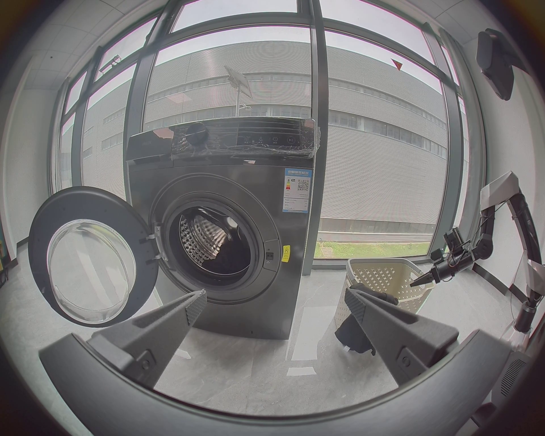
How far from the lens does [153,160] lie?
35.0 cm

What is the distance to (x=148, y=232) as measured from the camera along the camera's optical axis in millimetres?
394

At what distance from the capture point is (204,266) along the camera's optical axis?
56.4 cm

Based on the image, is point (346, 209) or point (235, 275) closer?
point (235, 275)

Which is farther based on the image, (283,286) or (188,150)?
(283,286)

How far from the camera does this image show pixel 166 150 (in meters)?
0.34

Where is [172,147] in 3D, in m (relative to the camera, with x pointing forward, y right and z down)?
(0.334, -0.273, -0.193)

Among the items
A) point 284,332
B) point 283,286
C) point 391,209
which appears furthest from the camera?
point 391,209

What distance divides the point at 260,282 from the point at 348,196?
862 mm

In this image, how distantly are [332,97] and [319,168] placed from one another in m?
0.50

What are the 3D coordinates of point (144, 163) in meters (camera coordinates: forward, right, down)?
(0.355, -0.400, -0.169)

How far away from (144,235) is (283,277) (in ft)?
1.52

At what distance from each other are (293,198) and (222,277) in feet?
1.33

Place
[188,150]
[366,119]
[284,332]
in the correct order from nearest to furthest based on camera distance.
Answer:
[188,150] < [284,332] < [366,119]

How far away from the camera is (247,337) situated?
1.807 ft

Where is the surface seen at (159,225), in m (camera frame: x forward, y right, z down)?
(0.420, -0.375, 0.025)

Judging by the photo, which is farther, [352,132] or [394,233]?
[394,233]

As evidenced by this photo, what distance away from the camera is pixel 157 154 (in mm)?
338

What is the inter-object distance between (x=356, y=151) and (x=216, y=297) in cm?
114.8

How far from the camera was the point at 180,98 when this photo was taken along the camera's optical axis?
2.783 feet

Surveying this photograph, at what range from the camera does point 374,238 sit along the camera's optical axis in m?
1.08

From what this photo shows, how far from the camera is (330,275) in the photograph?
3.433 ft

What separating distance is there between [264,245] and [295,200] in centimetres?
15.9
